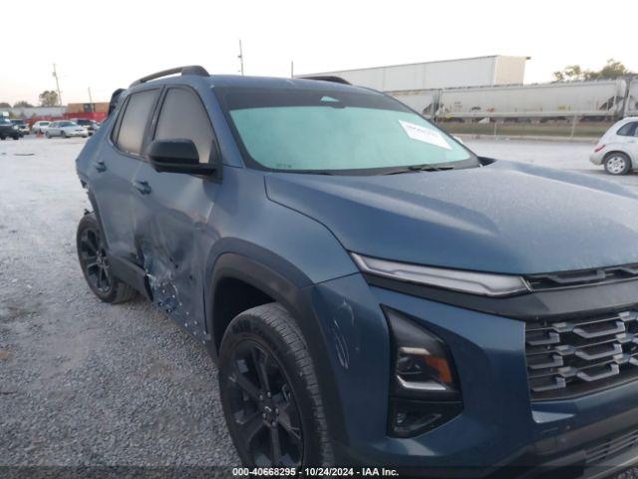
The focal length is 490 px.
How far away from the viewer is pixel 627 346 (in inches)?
63.7

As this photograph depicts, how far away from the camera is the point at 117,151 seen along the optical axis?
11.9 ft

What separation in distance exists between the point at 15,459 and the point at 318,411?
1.66m

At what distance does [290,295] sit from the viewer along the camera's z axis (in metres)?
1.75

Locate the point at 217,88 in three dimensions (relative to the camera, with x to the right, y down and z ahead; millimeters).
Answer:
(-564, -842, 2715)

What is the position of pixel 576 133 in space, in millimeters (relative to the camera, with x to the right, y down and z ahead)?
(15568, -6414, 29422)

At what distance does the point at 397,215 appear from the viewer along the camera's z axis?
172 centimetres

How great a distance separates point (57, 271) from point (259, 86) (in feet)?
11.4

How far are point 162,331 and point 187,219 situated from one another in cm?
154

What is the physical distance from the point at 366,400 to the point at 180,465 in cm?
125

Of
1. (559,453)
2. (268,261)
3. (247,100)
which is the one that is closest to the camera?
(559,453)

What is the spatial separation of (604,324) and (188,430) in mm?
2029

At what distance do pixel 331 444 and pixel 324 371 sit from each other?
26cm

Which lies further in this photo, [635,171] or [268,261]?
[635,171]

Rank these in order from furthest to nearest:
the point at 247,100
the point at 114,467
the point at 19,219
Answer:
the point at 19,219 → the point at 247,100 → the point at 114,467

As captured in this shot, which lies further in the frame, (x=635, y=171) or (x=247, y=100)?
(x=635, y=171)

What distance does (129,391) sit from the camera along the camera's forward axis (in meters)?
2.91

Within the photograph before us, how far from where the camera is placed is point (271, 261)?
185 centimetres

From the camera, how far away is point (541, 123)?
3288cm

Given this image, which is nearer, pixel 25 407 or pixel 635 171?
pixel 25 407

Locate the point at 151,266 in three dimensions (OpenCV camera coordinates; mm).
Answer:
(-1068, 174, 3096)

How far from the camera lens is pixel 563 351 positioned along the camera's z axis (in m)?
1.50

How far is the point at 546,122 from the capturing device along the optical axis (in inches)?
1286
